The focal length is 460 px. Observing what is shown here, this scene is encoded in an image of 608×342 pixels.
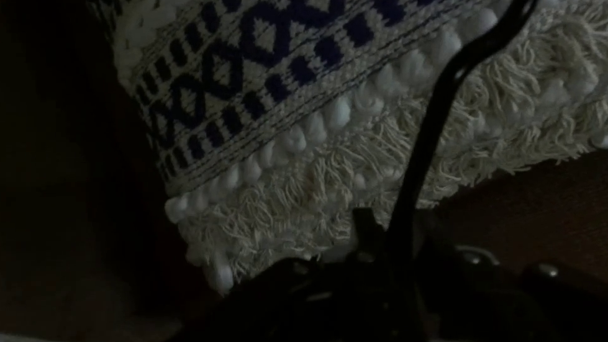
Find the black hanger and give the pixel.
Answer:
(431, 135)

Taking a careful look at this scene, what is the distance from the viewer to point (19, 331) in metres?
0.420

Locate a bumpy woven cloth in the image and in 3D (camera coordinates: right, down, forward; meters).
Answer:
[279, 87], at (-0.016, -0.055, 0.302)

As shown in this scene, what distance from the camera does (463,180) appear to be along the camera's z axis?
0.304m

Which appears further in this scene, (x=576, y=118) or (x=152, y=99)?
(x=152, y=99)

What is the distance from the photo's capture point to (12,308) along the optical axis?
0.421 meters

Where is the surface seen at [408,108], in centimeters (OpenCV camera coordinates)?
(6.4, -3.8, 28.0)

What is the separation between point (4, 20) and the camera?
0.483 meters

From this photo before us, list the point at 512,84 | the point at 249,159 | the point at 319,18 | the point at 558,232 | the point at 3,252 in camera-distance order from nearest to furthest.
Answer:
the point at 512,84
the point at 319,18
the point at 249,159
the point at 558,232
the point at 3,252

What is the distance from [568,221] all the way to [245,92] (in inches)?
10.83

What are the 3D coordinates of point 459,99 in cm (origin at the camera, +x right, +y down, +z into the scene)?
(9.1, -4.2, 26.7)

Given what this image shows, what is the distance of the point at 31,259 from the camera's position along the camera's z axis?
445 millimetres

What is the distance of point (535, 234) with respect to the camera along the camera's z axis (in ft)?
1.233

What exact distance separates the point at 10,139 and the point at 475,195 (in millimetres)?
453

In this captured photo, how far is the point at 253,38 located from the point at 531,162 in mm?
196

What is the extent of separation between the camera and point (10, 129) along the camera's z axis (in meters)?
0.463

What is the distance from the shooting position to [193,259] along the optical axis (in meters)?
0.402

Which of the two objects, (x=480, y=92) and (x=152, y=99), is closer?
(x=480, y=92)
